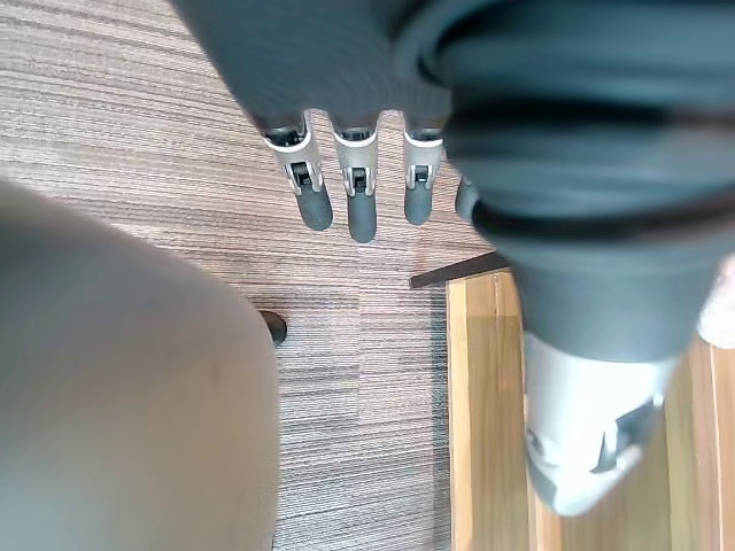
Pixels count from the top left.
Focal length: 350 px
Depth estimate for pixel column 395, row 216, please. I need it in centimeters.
63.8 centimeters

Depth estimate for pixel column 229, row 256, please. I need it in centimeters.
53.5 centimeters

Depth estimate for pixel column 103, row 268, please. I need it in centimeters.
8.9 centimeters

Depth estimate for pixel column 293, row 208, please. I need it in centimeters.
57.5 centimeters

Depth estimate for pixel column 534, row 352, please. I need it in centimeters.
7.0 centimeters

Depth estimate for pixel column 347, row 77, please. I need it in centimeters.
7.3 centimeters

